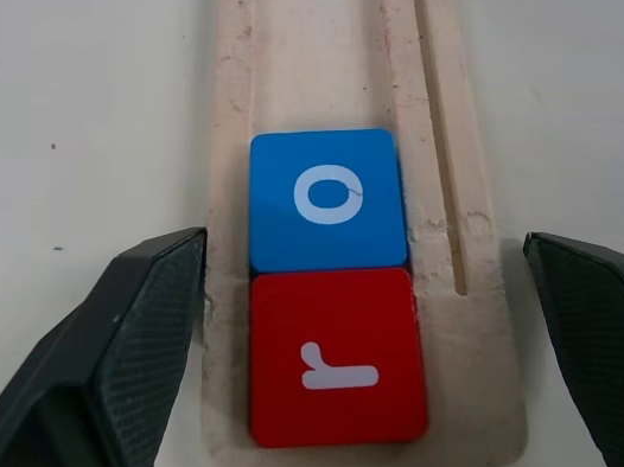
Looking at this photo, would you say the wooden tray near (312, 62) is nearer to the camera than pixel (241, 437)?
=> No.
